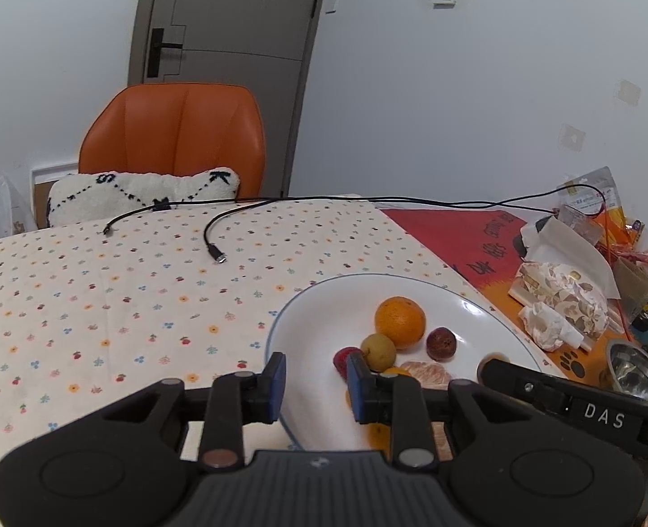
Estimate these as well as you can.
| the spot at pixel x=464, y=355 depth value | 26 centimeters |
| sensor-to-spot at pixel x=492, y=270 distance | 44 centimeters |
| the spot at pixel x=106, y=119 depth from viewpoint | 64 centimeters |
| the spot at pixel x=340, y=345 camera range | 24 centimeters |
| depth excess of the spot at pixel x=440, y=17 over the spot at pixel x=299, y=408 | 65 centimeters |
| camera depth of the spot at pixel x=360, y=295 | 27 centimeters |
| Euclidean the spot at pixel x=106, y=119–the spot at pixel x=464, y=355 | 87 centimeters |
